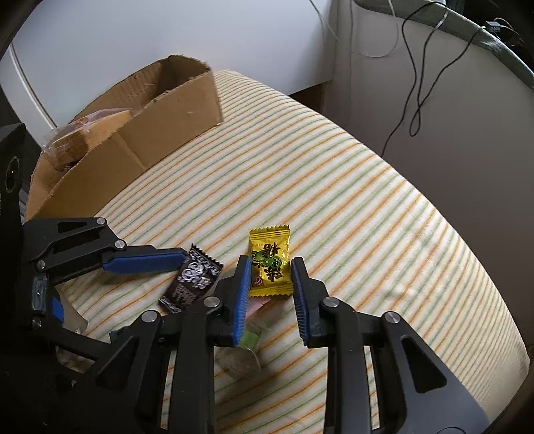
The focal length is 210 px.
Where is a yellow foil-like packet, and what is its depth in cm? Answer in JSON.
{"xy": [269, 243], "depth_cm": 11.7}
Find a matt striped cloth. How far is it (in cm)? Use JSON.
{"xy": [277, 163], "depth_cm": 16.1}
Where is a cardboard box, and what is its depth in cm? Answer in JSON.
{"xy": [173, 92], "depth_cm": 13.2}
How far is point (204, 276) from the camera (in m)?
0.115
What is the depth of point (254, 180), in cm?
15.4
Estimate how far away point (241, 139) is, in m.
0.179
